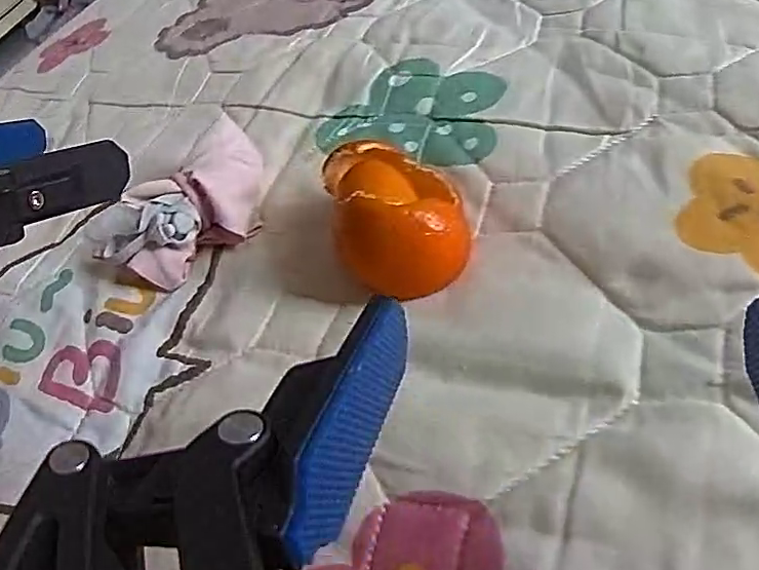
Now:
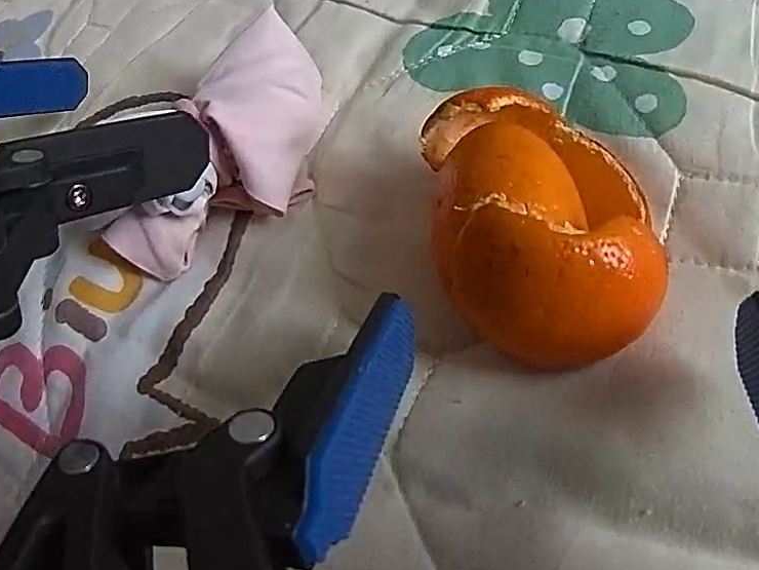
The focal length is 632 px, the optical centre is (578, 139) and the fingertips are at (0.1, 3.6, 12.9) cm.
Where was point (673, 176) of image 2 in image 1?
[486, 184]
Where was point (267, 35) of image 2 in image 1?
[222, 130]
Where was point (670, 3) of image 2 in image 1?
[491, 77]
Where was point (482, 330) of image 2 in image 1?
[365, 281]
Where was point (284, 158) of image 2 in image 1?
[242, 205]
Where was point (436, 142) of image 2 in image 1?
[331, 177]
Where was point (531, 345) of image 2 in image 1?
[391, 282]
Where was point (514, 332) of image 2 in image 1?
[380, 274]
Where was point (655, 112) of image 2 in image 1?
[476, 148]
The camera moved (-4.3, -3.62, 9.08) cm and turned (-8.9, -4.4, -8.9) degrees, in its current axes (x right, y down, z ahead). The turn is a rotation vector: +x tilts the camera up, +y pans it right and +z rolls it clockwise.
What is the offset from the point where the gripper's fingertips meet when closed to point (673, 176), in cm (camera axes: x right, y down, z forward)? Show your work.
Match in image 1: (486, 184)
Lens distortion: small
Without the rotation = (486, 184) rotated by (8.9, 4.4, 8.9) degrees = (537, 75)
Parallax in x = 537 - 673 = -136 px
Pixels from centre = 537 - 578 = -41 px
Depth = (focal length · move right - pixels from centre · move ahead) / parallax = (632 · (-4.3) - (-41) · 9.08) / (-136) = (-2717.6 - (-372.28)) / (-136) = -2345.32 / (-136) = 17.2 cm
Right of the camera = (x - centre x) · depth / focal length = (673 - 578) · 17.2 / 632 = 2.6 cm
Down from the camera = (y - centre y) · depth / focal length = (176 - 139) · 17.2 / 632 = 1.0 cm
From the fingertips = (right, down, depth) - fingertips = (2.6, 1.0, 17.2) - (0.1, 3.6, 12.9) = (2.5, -2.6, 4.3) cm
If I closed now, would that point be between the fingertips? no
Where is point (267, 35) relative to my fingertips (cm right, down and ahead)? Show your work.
Match in image 1: (222, 130)
Lens distortion: noticeable, but triangulation still works here
Without the rotation = (222, 130) rotated by (8.9, 4.4, 8.9) degrees = (290, -17)
Parallax in y = -17 - 35 = -52 px
Pixels from centre = -17 - 139 = -156 px
Depth = (focal length · move down - pixels from centre · move ahead) / parallax = (632 · (-3.62) - (-156) · 9.08) / (-52) = (-2287.84 - (-1416.48)) / (-52) = -871.36 / (-52) = 16.8 cm
Right of the camera ≈ -9.2 cm
Down from the camera ≈ -3.0 cm
From the fingertips = (right, down, depth) - fingertips = (-9.2, -3.0, 16.8) - (0.1, 3.6, 12.9) = (-9.3, -6.6, 3.9) cm
If I closed now, would that point be between the fingertips? no
